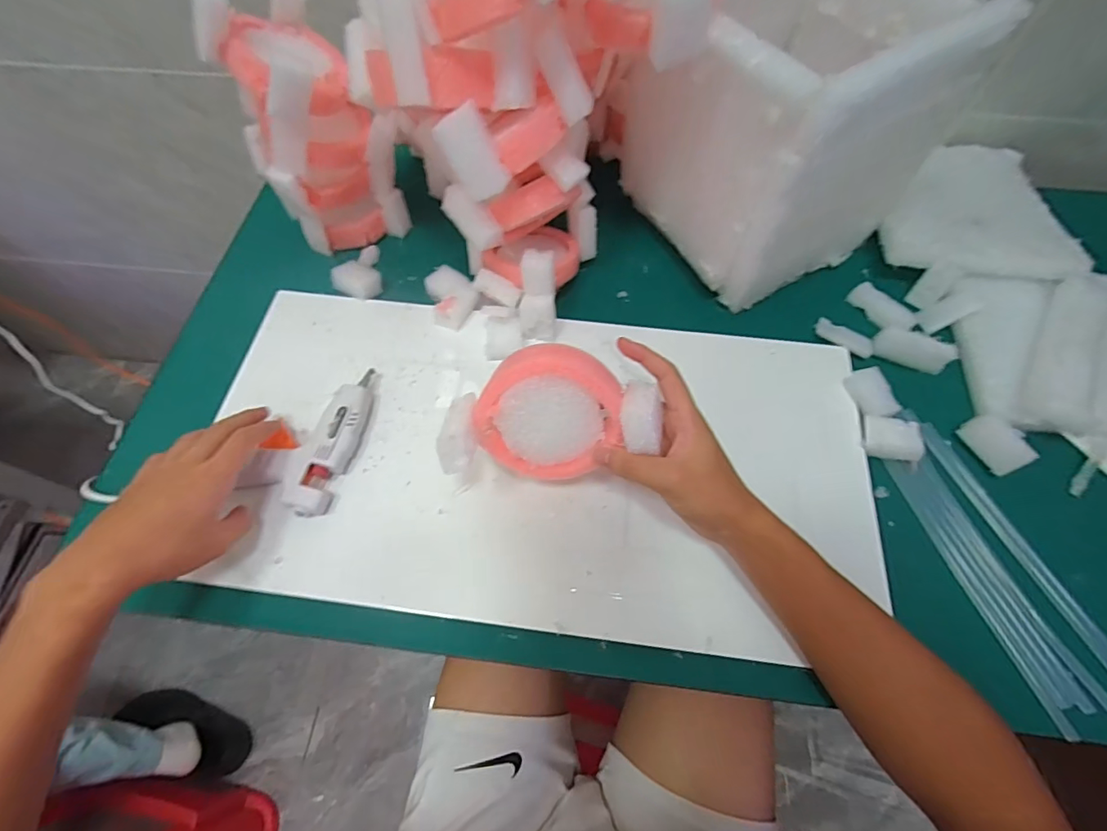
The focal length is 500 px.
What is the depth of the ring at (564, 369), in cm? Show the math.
Opposite edges: (472, 412), (620, 412)
Real span ~ 10.9 cm
Span in pixels = 620 - 472 = 148 px
Distance = focal length * real span / span in pixels = 500 * 10.9 / 148 = 36.8 cm
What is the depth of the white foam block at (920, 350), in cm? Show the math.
Opposite edges: (874, 336), (954, 361)
Real span ~ 8.2 cm
Span in pixels = sqrt((954 - 874)**2 + (361 - 336)**2) = 84 px
Distance = focal length * real span / span in pixels = 500 * 8.2 / 84 = 48.8 cm
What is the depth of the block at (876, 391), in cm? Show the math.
Opposite edges: (857, 370), (886, 416)
Real span ~ 5.1 cm
Span in pixels = sqrt((886 - 857)**2 + (416 - 370)**2) = 54 px
Distance = focal length * real span / span in pixels = 500 * 5.1 / 54 = 47.2 cm
